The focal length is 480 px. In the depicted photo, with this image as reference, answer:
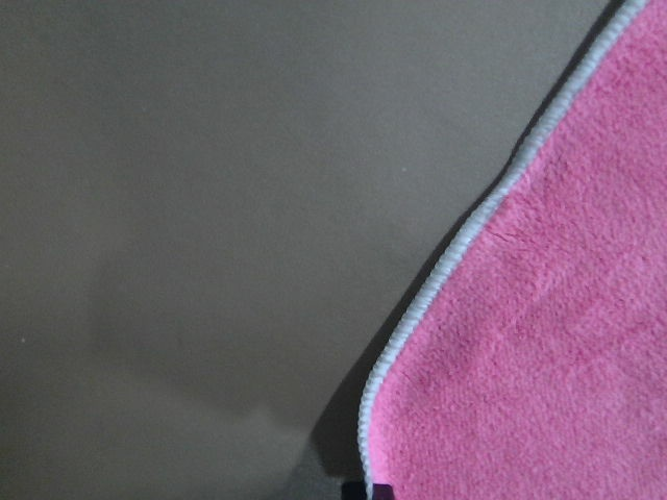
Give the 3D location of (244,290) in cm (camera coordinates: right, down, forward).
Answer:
(-3.1, 1.3, 16.8)

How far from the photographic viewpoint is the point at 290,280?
6.63 inches

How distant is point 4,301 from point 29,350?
1.9cm

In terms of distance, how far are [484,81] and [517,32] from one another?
0.02m

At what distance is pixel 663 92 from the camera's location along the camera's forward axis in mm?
169

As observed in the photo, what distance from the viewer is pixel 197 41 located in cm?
16.3

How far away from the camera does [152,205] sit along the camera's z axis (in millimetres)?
165

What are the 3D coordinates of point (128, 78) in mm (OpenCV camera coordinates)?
(-69, -58, 162)

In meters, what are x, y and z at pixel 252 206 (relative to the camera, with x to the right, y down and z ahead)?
(-0.028, -0.016, 0.167)

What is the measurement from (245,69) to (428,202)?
0.254 feet

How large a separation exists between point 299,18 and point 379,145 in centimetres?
5.1

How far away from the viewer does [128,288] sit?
0.543ft

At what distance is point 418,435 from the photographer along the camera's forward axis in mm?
170

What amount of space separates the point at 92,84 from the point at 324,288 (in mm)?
104

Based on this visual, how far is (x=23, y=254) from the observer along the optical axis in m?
0.16

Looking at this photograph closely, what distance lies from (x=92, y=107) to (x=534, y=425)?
0.618 feet

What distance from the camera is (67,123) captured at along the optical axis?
162 mm

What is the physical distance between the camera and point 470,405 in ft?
0.56
